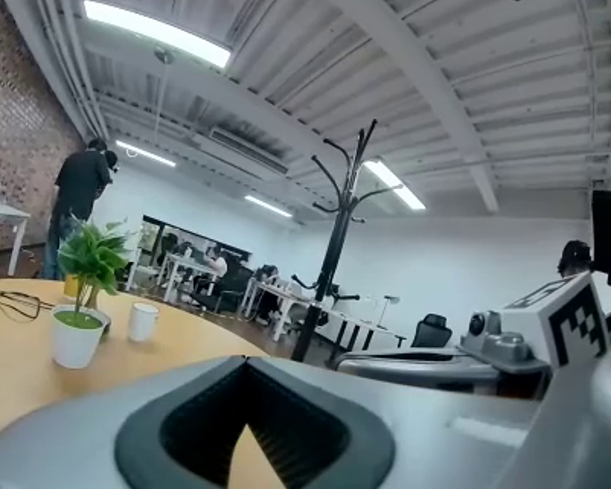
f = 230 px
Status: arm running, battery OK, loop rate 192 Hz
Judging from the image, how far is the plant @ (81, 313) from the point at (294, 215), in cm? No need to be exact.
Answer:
490
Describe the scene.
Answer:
This is a tilted, wide-angle view of an open office with long ceiling lights, white walls and a brick wall on the left. A round wooden table in front holds a few small things, and a dark coat stand rises near the middle. People are at desks in the background, and someone in dark clothes stands at the left.
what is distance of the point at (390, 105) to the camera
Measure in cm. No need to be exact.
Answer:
221
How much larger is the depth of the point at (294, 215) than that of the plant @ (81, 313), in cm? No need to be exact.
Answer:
484
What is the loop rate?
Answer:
192 Hz
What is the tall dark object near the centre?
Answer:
A coat stand
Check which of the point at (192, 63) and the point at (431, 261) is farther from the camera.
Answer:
point at (431, 261)
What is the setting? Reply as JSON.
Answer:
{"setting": "office"}
